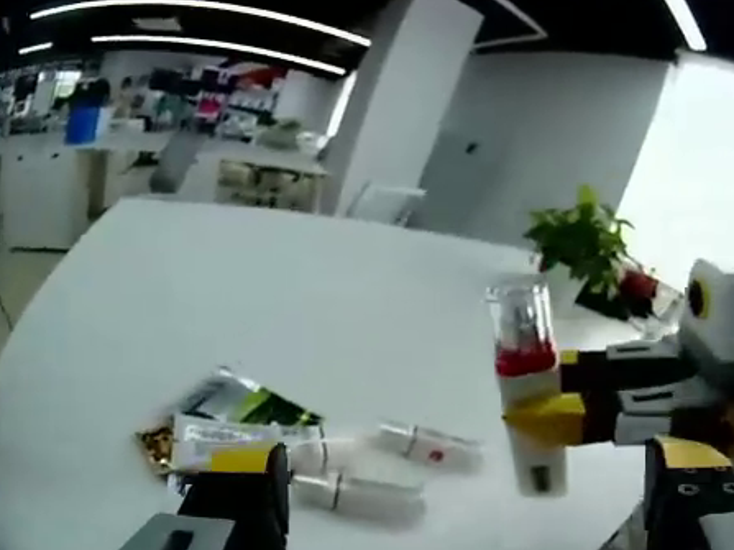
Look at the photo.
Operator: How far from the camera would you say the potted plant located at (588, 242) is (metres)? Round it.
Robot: That's 0.89 m.
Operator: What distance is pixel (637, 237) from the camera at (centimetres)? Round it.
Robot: 182 cm or so.
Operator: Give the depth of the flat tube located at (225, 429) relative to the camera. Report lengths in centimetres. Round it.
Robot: Approximately 30 cm.
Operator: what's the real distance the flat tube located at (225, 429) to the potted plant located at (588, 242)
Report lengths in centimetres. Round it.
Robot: roughly 102 cm
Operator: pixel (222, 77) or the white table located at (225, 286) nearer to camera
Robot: The nearer one is the white table located at (225, 286).
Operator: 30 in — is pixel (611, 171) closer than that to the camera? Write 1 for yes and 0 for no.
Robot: 0
